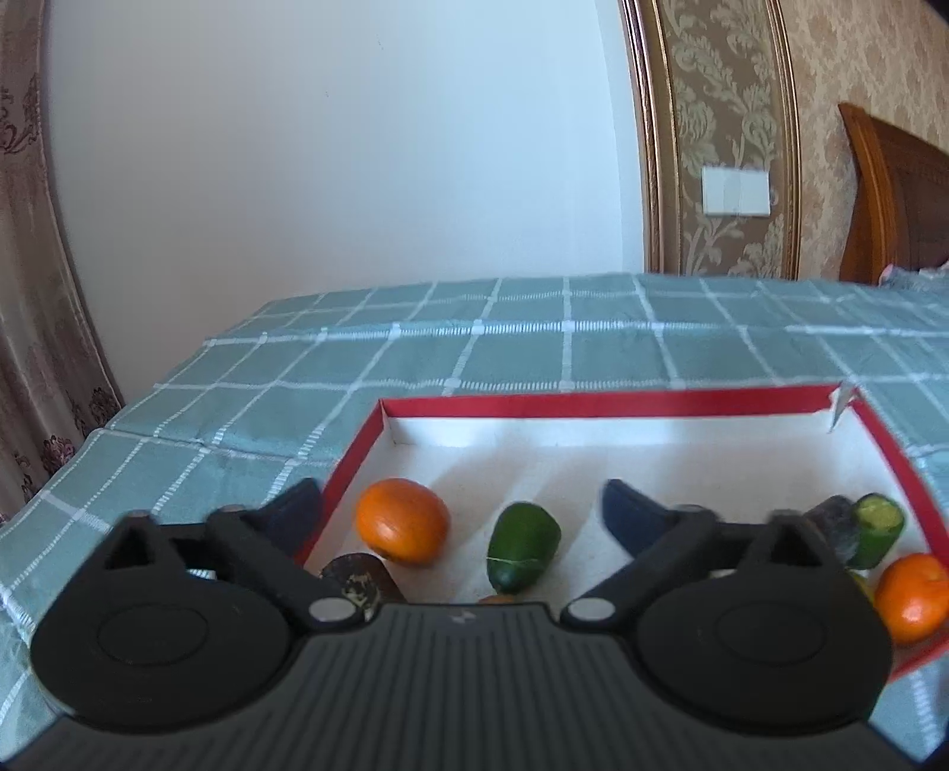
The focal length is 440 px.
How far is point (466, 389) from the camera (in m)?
0.349
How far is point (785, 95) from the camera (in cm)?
58.3
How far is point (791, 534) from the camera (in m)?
0.074
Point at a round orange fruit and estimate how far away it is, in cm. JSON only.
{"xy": [400, 518], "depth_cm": 18.5}
